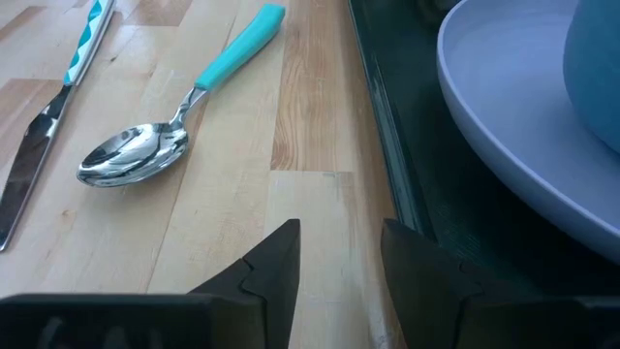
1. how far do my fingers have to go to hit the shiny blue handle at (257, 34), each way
left 5.0 cm / up 7.3 cm / forward 15.5 cm
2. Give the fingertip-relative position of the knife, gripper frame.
left 16.0 cm / up 1.2 cm / forward 6.9 cm
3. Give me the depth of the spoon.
14.8 cm
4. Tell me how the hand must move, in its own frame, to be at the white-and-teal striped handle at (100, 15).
left 17.4 cm / up 8.9 cm / forward 17.5 cm
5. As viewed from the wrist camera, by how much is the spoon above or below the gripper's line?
up 1.4 cm
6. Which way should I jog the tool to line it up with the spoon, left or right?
left
